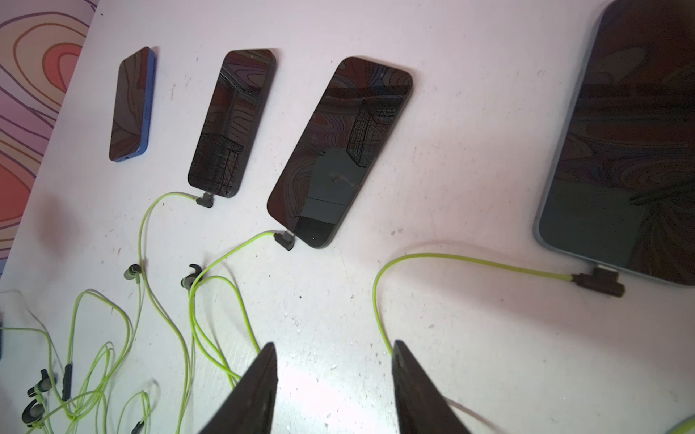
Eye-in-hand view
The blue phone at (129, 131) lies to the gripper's left.
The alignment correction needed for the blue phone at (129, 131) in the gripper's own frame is 28.3 centimetres left and 3.7 centimetres up.
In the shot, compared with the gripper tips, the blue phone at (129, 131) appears higher.
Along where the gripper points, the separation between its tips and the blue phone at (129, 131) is 27.9 centimetres.
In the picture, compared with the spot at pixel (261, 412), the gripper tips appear higher.
